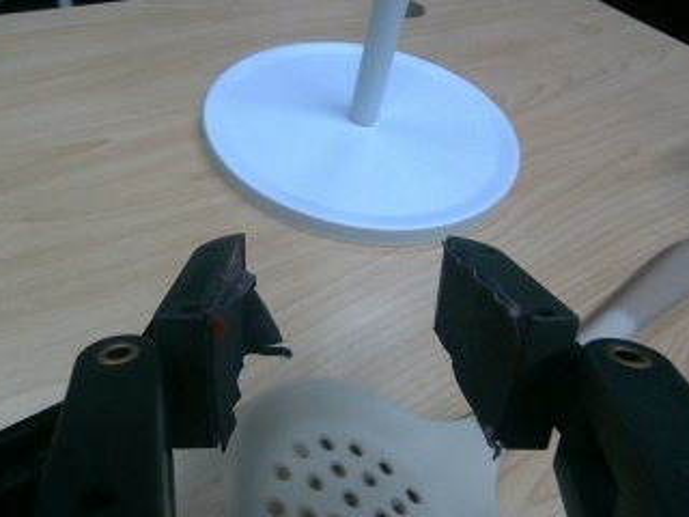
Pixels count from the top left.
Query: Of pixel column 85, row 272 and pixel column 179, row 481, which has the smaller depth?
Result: Pixel column 179, row 481.
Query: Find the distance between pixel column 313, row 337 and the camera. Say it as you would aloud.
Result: Twenty-two centimetres.
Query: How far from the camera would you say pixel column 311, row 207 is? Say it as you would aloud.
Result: Twenty-six centimetres.
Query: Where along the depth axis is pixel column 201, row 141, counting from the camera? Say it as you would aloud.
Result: Twenty-nine centimetres.
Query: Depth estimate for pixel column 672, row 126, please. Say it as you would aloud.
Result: Forty centimetres.
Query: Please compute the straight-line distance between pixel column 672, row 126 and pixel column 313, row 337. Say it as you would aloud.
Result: Thirty-six centimetres.
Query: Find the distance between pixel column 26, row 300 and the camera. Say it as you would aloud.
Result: Twenty centimetres.
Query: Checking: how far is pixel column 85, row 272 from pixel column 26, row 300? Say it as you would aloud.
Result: Three centimetres.
